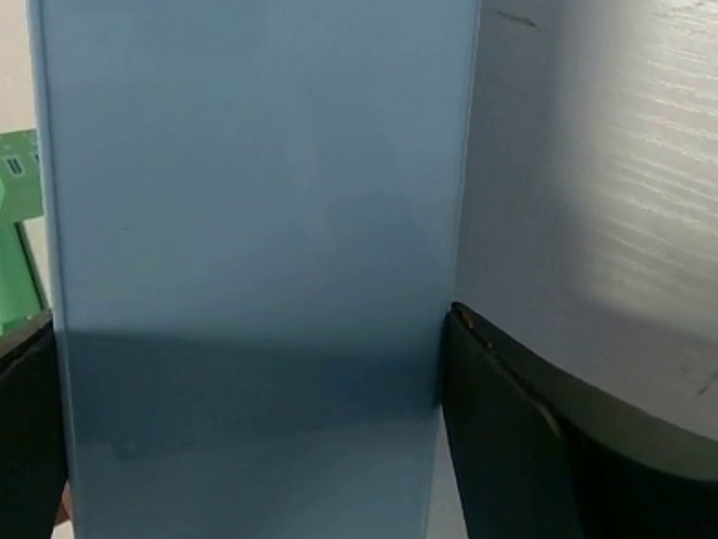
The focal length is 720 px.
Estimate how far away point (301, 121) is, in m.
0.113
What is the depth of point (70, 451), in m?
0.129
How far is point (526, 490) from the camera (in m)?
0.095
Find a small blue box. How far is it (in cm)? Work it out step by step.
Pixel: (261, 153)
Opposite edges: (50, 237), (455, 237)
Apparent size = 455 - 50 = 405 px
True size ≈ 6.7 cm
Depth = focal length * true size / apparent size = 720 * 6.7 / 405 = 11.9 cm
